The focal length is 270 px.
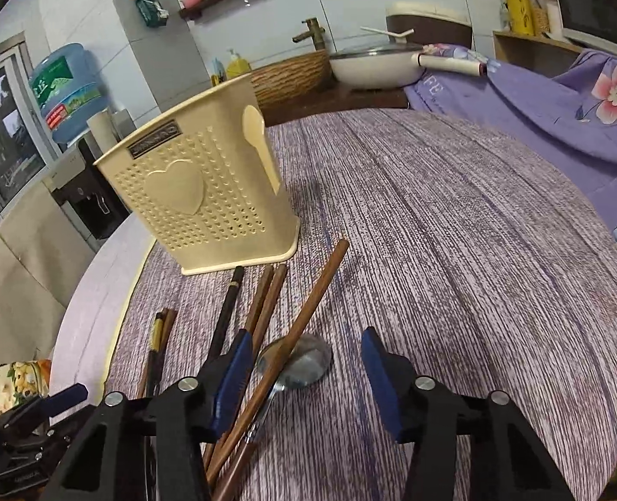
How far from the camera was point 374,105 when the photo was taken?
0.605m

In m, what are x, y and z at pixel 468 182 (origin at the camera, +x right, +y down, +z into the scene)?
(0.174, -0.076, 0.246)

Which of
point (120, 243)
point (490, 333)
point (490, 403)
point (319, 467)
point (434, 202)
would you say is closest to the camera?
point (490, 403)

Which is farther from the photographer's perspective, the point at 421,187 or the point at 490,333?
the point at 421,187

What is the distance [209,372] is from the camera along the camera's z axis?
0.083 m

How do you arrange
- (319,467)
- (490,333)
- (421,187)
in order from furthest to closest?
(421,187)
(490,333)
(319,467)

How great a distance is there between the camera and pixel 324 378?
151 millimetres

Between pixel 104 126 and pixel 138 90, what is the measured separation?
0.213m

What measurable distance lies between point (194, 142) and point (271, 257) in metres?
0.122

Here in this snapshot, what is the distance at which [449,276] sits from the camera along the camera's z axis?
0.176 m

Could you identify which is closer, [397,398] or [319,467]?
[397,398]

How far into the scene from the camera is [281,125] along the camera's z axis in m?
0.557

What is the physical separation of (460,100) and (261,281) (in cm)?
63.9

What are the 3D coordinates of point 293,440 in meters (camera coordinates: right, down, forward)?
(-0.009, 0.111, 0.126)

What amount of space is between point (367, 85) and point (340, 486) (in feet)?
2.575

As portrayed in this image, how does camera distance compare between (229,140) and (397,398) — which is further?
(229,140)

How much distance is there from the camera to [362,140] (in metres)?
0.383

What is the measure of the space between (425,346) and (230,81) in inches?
8.19

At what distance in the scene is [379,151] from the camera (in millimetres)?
340

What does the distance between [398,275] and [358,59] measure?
2.056 ft

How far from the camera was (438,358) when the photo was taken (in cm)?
13.7

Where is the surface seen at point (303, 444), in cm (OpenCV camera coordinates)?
(-0.3, 11.1, 12.3)

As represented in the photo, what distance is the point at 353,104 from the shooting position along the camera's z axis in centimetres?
61.6
